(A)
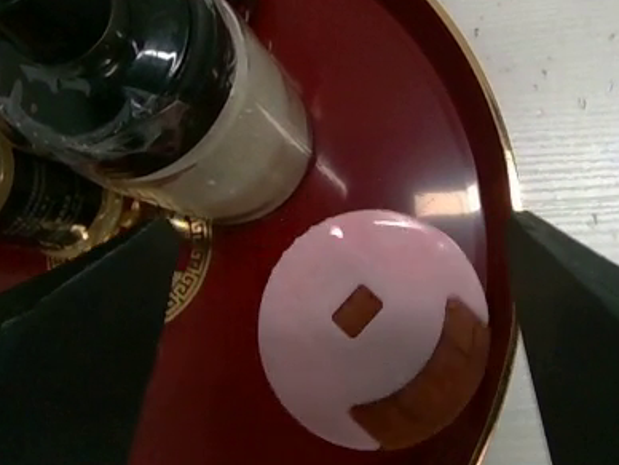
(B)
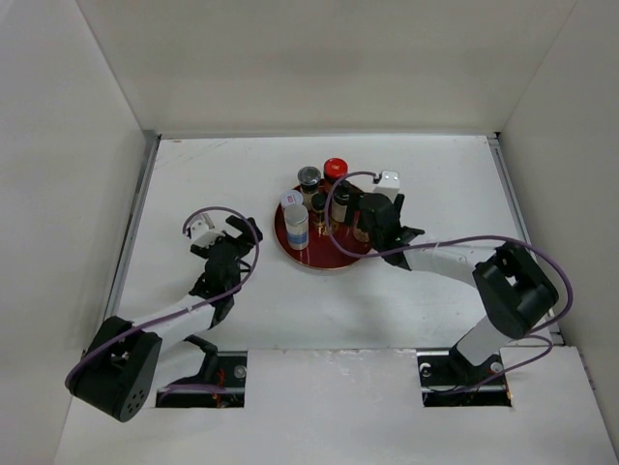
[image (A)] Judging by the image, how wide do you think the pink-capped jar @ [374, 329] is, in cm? 8.0 centimetres
